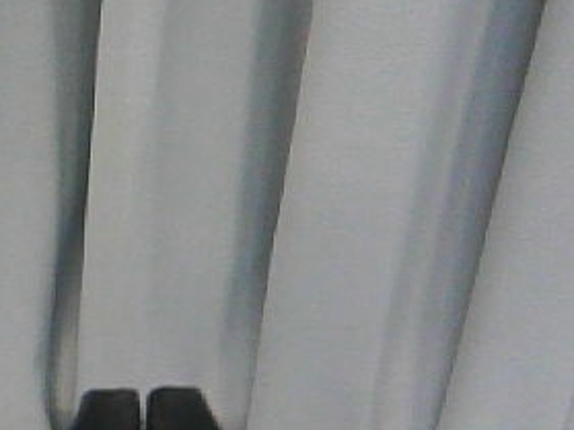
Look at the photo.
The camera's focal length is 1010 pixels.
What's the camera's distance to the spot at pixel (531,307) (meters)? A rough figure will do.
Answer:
0.62 meters
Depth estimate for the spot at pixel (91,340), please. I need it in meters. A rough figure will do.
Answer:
0.63 meters
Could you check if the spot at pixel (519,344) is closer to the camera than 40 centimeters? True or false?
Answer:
false
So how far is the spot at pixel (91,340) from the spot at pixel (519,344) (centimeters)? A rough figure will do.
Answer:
26 centimeters
